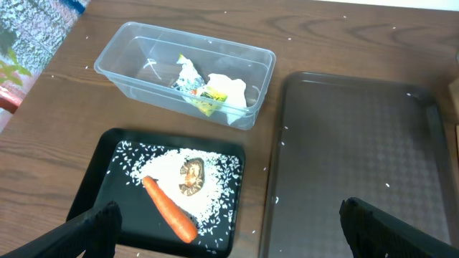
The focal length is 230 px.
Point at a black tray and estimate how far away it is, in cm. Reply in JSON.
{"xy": [147, 233], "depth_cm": 38.3}
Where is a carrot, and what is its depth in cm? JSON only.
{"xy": [179, 221], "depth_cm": 36.5}
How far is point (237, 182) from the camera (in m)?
0.410
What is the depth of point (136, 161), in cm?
43.8
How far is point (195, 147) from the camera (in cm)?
44.0
